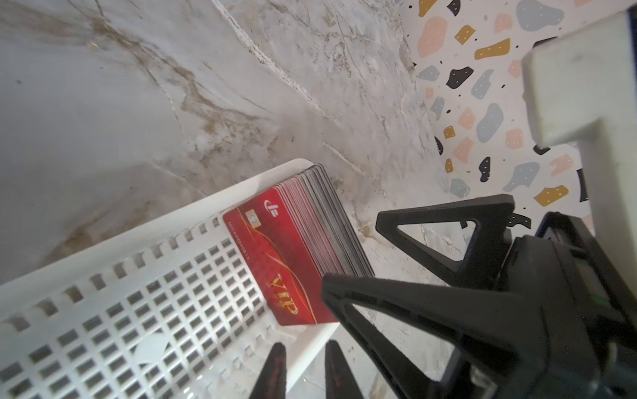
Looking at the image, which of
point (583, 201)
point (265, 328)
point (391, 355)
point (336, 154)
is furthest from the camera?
point (583, 201)

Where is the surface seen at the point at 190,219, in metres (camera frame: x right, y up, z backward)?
(-0.063, -0.009, -0.120)

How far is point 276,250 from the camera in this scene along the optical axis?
6.11 inches

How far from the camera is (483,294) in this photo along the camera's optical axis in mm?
86

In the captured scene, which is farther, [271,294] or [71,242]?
[271,294]

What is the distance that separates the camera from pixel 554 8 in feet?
1.331

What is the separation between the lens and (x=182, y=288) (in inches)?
5.62

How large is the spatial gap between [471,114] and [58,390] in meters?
0.603

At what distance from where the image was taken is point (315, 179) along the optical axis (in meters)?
0.163

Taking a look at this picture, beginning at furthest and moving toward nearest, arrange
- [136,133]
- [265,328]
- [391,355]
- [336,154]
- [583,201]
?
[583,201], [336,154], [265,328], [136,133], [391,355]

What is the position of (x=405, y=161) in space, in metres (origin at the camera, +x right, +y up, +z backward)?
(0.126, 0.050, -0.376)

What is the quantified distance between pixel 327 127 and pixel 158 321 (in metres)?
0.216

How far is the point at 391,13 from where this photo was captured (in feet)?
1.484

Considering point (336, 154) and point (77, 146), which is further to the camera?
point (336, 154)

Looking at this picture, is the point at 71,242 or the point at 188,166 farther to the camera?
the point at 188,166

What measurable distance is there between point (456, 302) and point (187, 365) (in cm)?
14.1

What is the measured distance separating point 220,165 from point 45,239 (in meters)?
0.098

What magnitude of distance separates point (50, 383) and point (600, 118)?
0.752 feet

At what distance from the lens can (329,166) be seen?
0.260m

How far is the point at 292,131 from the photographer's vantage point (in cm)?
23.5

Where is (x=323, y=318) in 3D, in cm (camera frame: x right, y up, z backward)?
(0.3, -7.1, -15.8)

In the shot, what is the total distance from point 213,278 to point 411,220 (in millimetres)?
139

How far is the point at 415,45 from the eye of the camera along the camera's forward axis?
535mm
